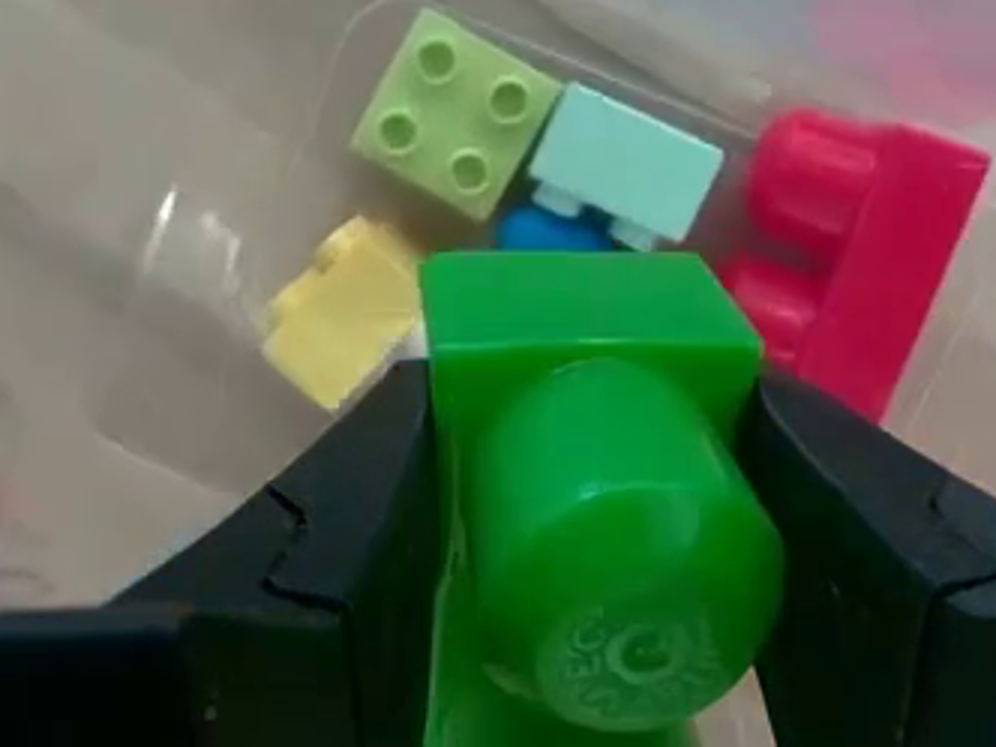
**If the image is read out row by row starting from the top, is the green block at [463, 103] reached before the yellow block at [343, 313]? Format: JSON**
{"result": "yes"}

**Viewed from the camera, which direction does the green block at [463, 103] move if it trades places with the pale mint block at [616, 163]: left or right? Format: JSON**
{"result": "right"}

**Would the pale mint block at [616, 163] have to shift left in the image to move horizontally toward the yellow block at [343, 313]? Format: JSON**
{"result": "yes"}

**In top-left-origin pixel coordinates, would checking whether the y of the green block at [463, 103] exceeds the y of the yellow block at [343, 313] return true? Format: JSON**
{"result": "no"}

